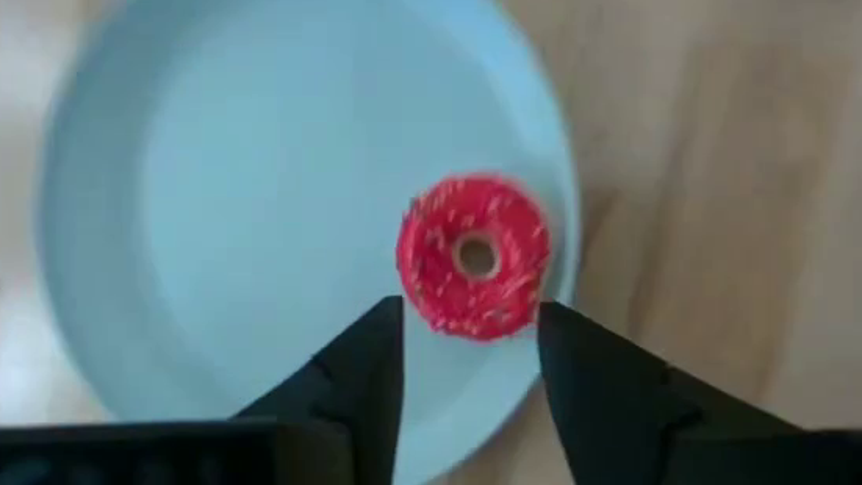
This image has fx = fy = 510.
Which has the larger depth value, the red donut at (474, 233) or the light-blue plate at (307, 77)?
The light-blue plate.
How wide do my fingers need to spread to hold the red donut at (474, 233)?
Approx. 4.4 centimetres.
